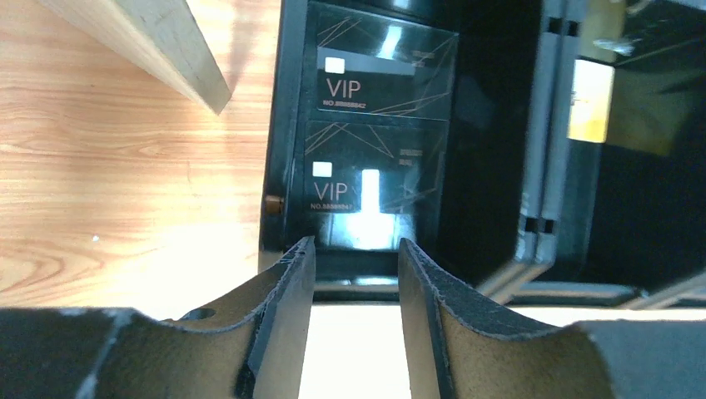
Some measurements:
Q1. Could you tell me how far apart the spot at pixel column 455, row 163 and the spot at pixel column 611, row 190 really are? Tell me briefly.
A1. ~5 in

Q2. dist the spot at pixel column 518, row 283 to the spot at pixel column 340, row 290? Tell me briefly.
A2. It comes to 4 in.

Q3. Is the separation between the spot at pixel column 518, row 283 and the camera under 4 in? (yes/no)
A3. No.

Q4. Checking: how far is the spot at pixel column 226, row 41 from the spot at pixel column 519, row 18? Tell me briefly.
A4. ~6 in

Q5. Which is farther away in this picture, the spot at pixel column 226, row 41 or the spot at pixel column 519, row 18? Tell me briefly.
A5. The spot at pixel column 226, row 41.

